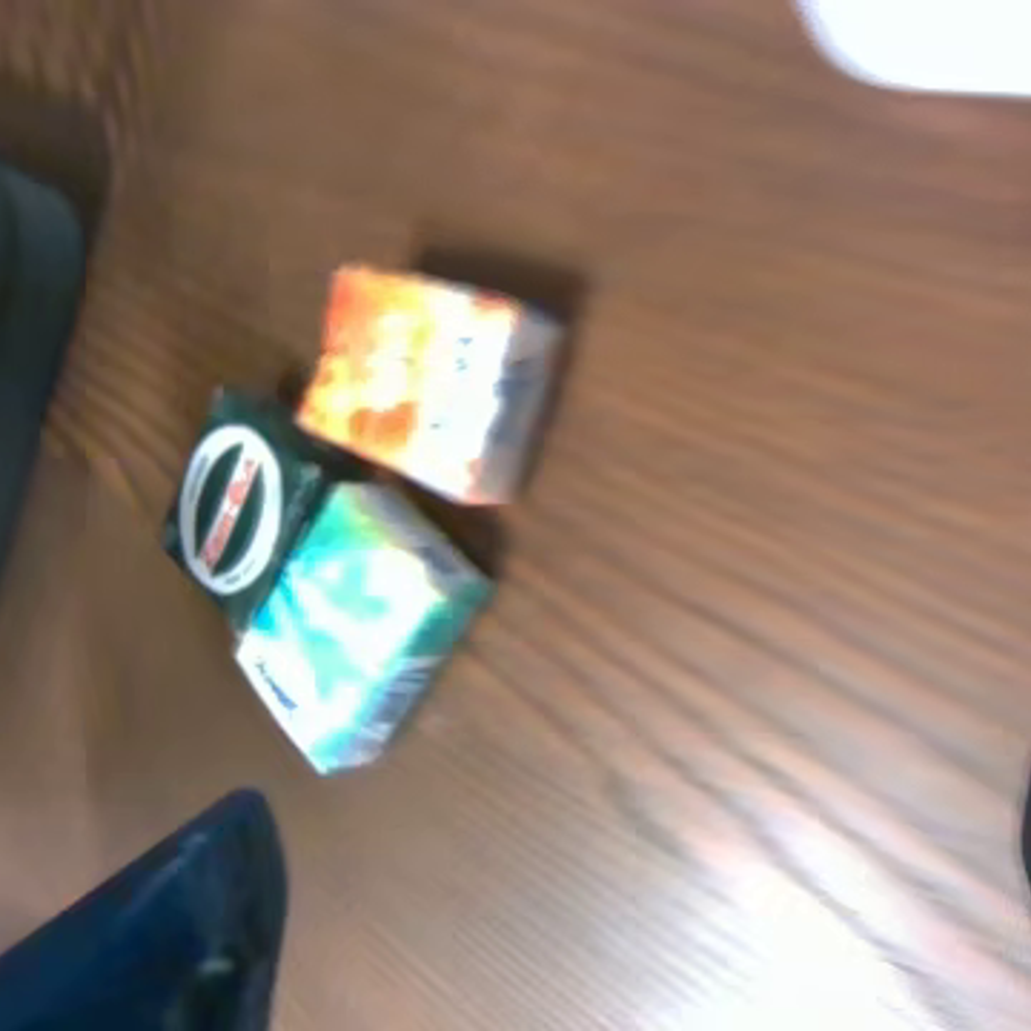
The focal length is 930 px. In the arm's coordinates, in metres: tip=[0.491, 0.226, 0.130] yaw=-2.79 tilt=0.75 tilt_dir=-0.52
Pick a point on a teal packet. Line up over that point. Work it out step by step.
Teal packet: pixel (379, 597)
Spot straight below the gripper: (937, 729)
Gap right in the picture ≈ -0.147 m
Gap up in the picture ≈ 0.031 m
Picture right, in the arm's axes = (cos(yaw), sin(yaw)) = (cos(-2.79), sin(-2.79)) = (-0.939, -0.344)
Picture up, in the arm's axes = (-sin(yaw), cos(yaw)) = (0.344, -0.939)
Move = gap right × picture right + gap up × picture up = -0.147 × (-0.939, -0.344) + 0.031 × (0.344, -0.939) = (0.149, 0.021) m
Goal = tip + move = (0.491, 0.226) + (0.149, 0.021) = (0.640, 0.247) m
Distance to move = √(0.149² + 0.021²) = 0.150 m
Lined up to begin with (within 0.02 m)? 0.150 ≥ 0.02, so no
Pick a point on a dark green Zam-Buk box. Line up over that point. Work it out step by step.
Dark green Zam-Buk box: pixel (250, 491)
Spot straight below the gripper: (937, 729)
Gap right in the picture ≈ -0.209 m
Gap up in the picture ≈ 0.065 m
Picture right, in the arm's axes = (cos(yaw), sin(yaw)) = (cos(-2.79), sin(-2.79)) = (-0.939, -0.344)
Picture up, in the arm's axes = (-sin(yaw), cos(yaw)) = (0.344, -0.939)
Move = gap right × picture right + gap up × picture up = -0.209 × (-0.939, -0.344) + 0.065 × (0.344, -0.939) = (0.219, 0.011) m
Goal = tip + move = (0.491, 0.226) + (0.219, 0.011) = (0.710, 0.237) m
Distance to move = √(0.219² + 0.011²) = 0.219 m
Lined up to begin with (within 0.02 m)? 0.219 ≥ 0.02, so no
